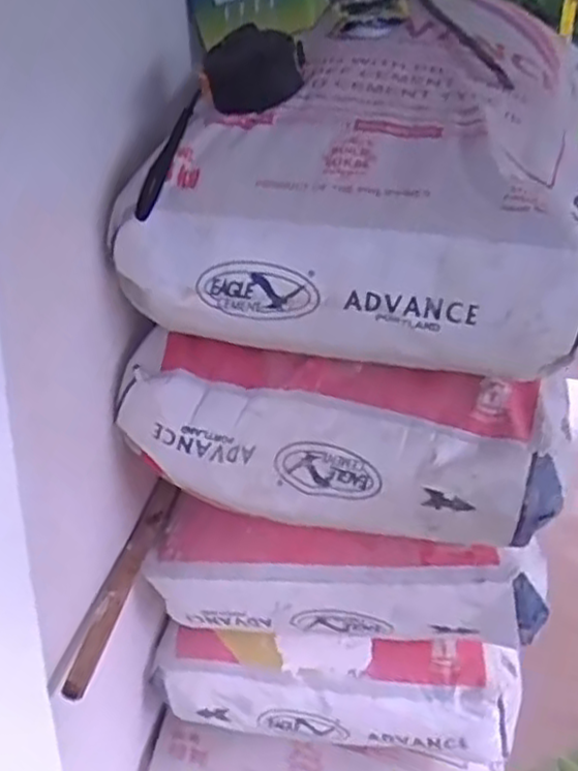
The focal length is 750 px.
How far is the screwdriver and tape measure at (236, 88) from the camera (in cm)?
58.1
